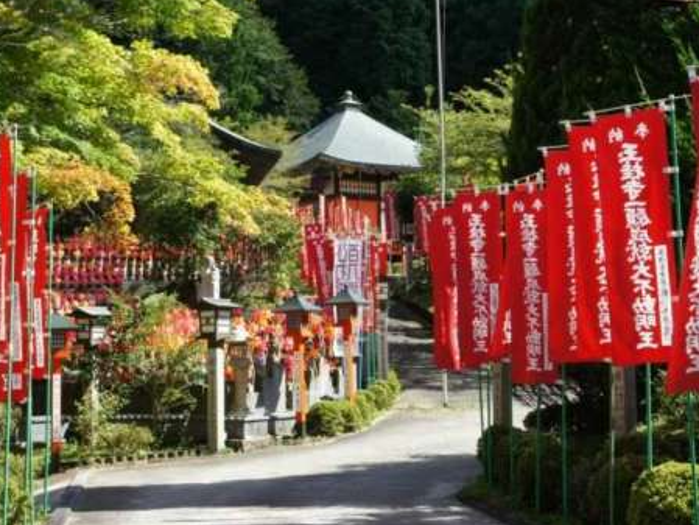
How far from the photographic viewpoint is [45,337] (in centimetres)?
1647

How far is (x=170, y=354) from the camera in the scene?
25686 millimetres

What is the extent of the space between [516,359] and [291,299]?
12.4m

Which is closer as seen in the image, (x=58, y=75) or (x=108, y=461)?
(x=58, y=75)

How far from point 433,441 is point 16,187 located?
16.1 metres

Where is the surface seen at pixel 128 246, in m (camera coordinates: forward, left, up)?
(31.15, 5.91, 0.42)

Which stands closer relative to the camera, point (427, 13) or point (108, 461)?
point (108, 461)

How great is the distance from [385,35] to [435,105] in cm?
463

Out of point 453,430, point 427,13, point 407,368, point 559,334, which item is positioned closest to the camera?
point 559,334

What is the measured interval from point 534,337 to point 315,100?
149ft

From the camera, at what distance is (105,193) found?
1189 inches

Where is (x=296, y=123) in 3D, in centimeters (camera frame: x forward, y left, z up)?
(5734, 262, 686)

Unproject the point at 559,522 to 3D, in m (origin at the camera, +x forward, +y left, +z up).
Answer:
(14.76, -2.68, -3.31)

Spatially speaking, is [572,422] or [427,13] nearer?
[572,422]

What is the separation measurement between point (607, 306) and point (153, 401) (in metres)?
15.2

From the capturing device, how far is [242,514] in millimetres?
16669

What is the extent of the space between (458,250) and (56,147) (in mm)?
6959

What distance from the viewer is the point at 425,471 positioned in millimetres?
22076

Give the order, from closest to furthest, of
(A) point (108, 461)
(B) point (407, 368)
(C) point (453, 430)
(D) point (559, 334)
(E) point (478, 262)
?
1. (D) point (559, 334)
2. (E) point (478, 262)
3. (A) point (108, 461)
4. (C) point (453, 430)
5. (B) point (407, 368)

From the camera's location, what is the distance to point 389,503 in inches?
702

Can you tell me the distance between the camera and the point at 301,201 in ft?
181

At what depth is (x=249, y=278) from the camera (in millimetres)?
36034

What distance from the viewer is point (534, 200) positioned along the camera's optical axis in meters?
15.3
